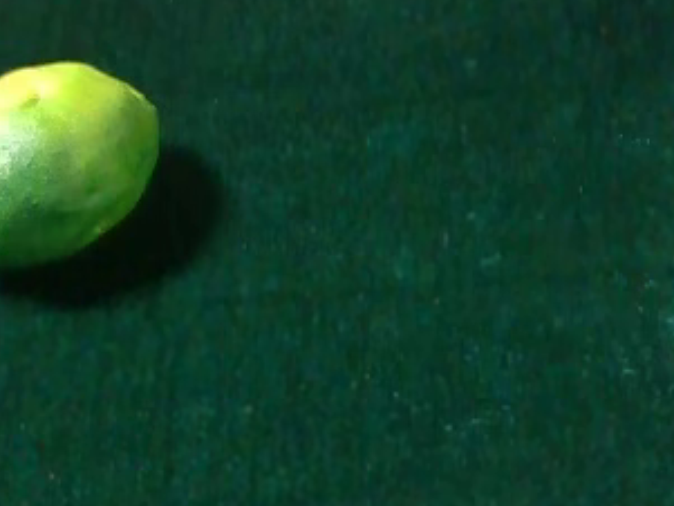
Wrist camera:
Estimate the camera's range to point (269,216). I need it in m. 0.494 m
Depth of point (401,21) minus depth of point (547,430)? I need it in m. 0.126 m
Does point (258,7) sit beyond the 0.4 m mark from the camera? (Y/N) Y
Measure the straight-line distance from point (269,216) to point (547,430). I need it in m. 0.132 m
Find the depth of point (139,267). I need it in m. 0.484 m
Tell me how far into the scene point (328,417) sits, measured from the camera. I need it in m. 0.438 m
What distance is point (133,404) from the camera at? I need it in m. 0.449 m
